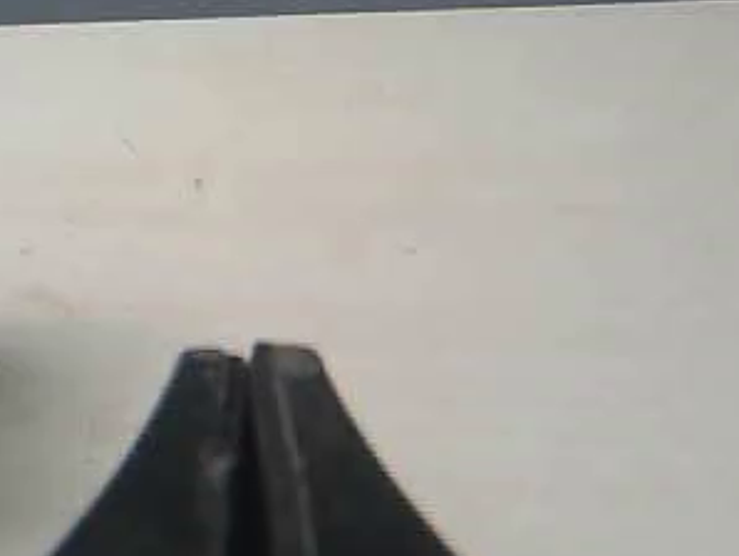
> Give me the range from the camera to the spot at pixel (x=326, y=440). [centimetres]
9.8 cm
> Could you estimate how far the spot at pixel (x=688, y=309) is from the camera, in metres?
0.469 m
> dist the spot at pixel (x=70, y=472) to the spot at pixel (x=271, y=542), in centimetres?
32.3 cm
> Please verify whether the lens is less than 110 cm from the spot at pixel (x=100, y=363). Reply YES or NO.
YES
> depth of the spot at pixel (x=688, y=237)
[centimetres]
50.6 cm
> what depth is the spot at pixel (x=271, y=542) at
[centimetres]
9.1 cm
